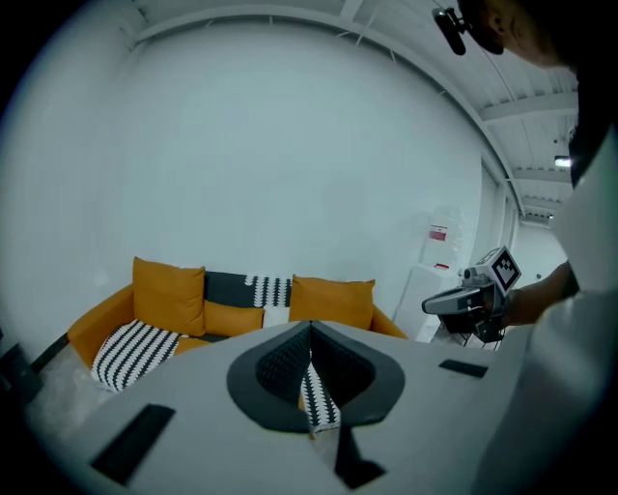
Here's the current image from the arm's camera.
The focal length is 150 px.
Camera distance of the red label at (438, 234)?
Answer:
859 mm
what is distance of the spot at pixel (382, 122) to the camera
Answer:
786 mm
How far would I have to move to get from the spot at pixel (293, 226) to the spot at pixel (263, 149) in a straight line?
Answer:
482 mm
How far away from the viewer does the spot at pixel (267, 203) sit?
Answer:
787 mm
